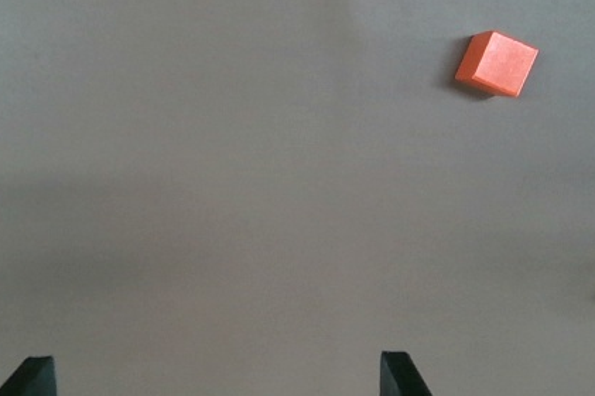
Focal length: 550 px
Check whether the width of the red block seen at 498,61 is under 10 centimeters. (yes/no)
Yes.
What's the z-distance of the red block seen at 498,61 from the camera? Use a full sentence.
Relative to the camera, the red block seen at 498,61 sits at a depth of 20.5 inches.
